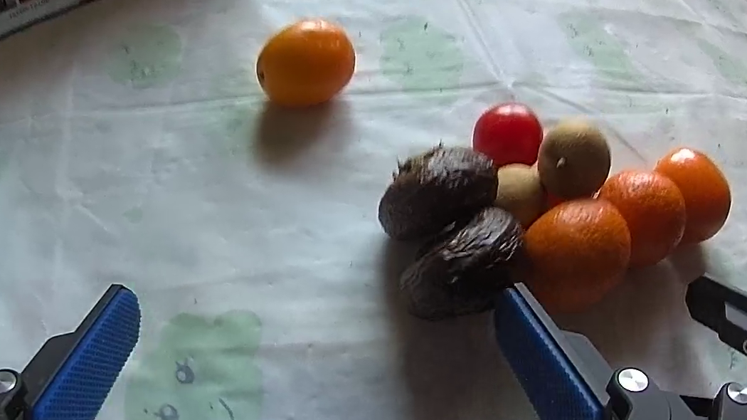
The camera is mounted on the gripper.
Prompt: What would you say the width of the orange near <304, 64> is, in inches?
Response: My estimate is 1.7 inches.

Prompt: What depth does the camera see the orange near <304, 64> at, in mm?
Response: It's 180 millimeters away.

